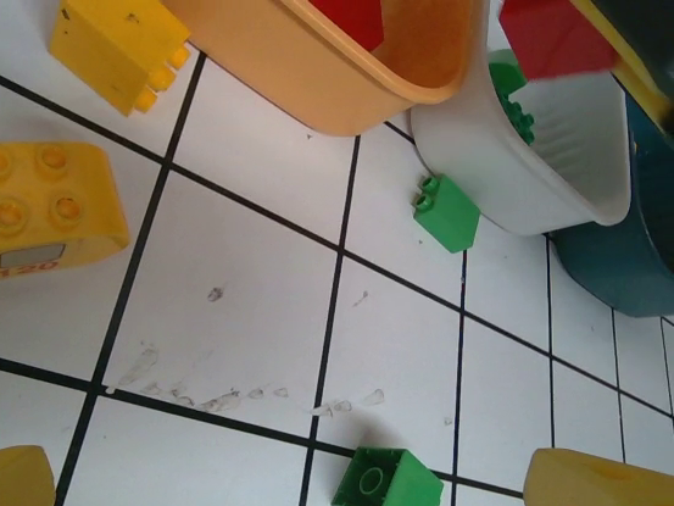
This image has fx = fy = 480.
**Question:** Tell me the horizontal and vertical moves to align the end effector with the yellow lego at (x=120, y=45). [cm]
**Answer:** left 6.2 and up 7.6

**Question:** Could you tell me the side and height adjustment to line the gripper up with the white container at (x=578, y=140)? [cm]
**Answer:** right 22.6 and up 1.5

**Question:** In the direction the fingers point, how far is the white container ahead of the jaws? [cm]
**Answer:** 31.7

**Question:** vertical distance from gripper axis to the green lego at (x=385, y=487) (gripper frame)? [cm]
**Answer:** down 9.5

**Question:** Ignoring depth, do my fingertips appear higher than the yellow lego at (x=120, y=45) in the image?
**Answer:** no

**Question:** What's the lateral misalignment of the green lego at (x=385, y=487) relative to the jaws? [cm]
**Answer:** right 4.3

